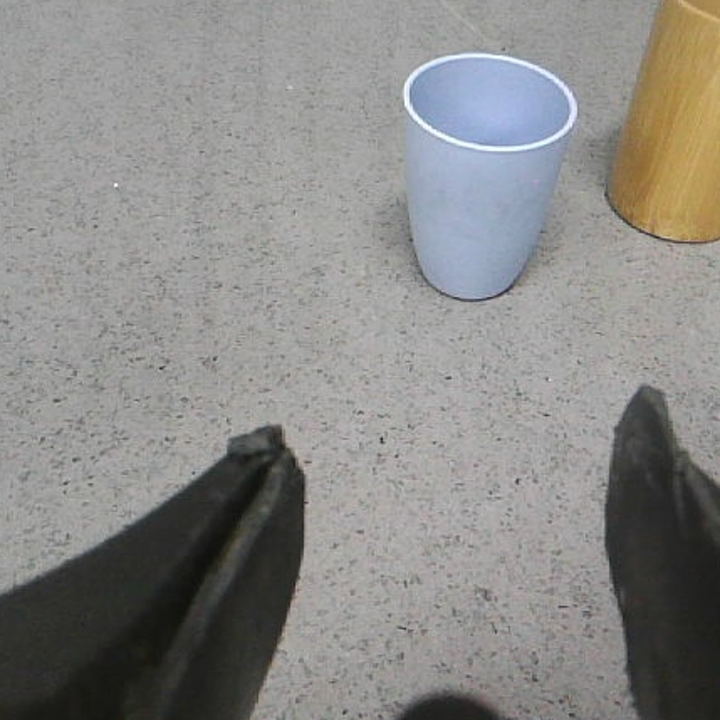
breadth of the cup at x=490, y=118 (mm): 70
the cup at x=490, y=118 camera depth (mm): 414
